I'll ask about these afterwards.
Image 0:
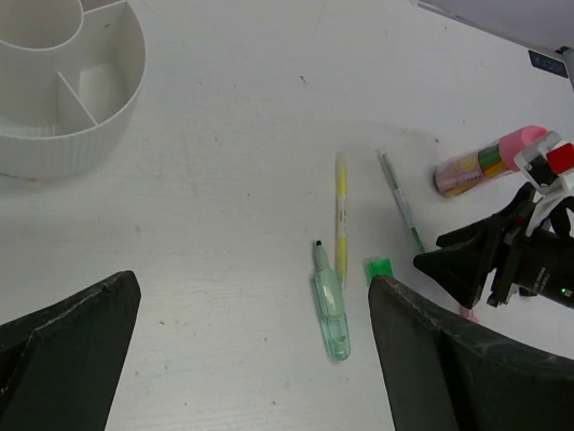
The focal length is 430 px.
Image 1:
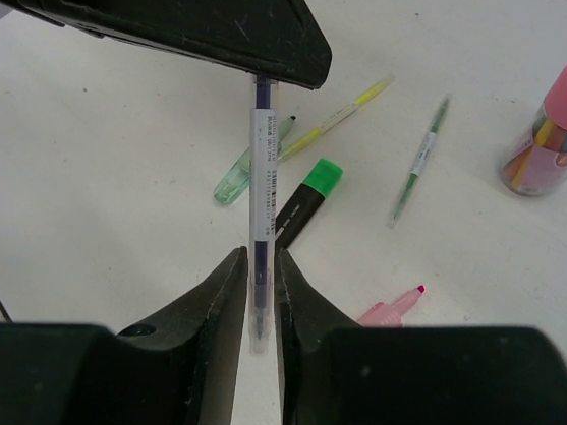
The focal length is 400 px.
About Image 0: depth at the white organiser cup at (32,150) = 0.26 meters.
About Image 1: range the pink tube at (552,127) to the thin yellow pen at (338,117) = 0.19 meters.
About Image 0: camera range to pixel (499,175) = 0.49 meters.
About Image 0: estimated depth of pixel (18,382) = 0.08 meters.
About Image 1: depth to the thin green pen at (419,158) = 0.37 meters.
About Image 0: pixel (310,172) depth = 0.46 meters.
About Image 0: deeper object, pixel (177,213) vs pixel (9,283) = Pixel (177,213).
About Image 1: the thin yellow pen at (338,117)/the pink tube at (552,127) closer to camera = The pink tube.
